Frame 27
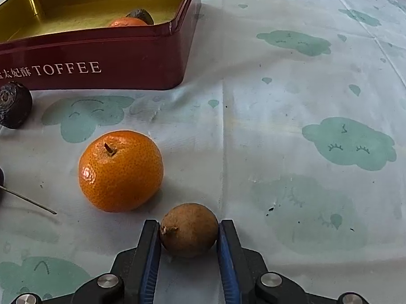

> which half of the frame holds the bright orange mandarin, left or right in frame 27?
left
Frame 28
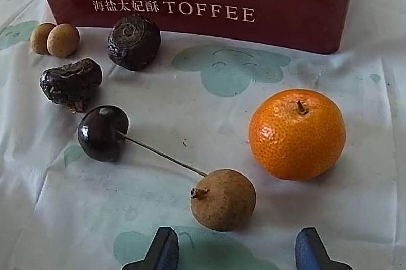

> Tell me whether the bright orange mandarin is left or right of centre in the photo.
right
